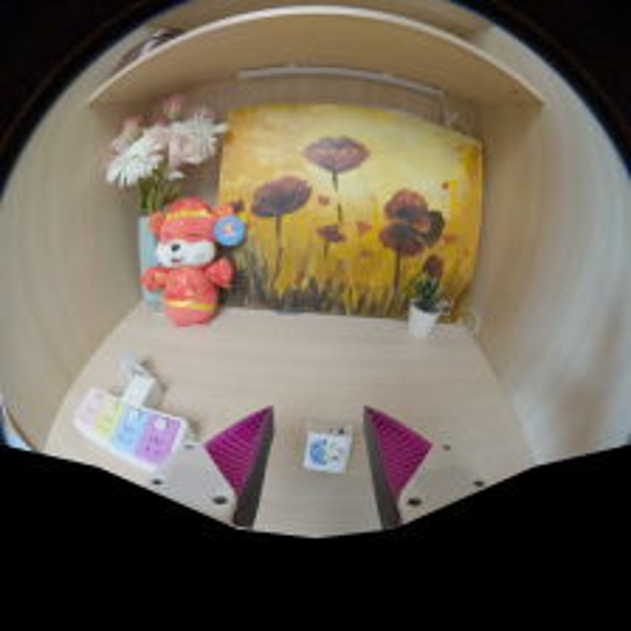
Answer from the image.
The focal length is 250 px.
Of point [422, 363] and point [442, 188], point [442, 188] is higher.
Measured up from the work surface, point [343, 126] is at 350 millimetres.
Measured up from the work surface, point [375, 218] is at 187 millimetres.
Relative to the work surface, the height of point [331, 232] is 154 millimetres.
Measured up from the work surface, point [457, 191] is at 267 millimetres.
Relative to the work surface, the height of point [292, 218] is 176 millimetres.
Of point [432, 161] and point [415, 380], point [432, 161] is higher.
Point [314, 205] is 199 millimetres above the work surface.
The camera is 261 millimetres above the work surface.
